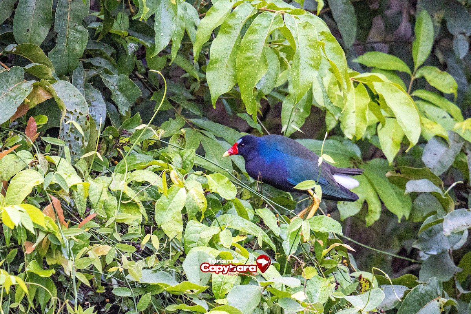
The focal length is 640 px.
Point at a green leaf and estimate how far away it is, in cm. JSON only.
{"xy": [254, 56], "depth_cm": 109.8}
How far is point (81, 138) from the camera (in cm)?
107.0
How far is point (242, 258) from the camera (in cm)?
93.9
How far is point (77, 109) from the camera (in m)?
1.069
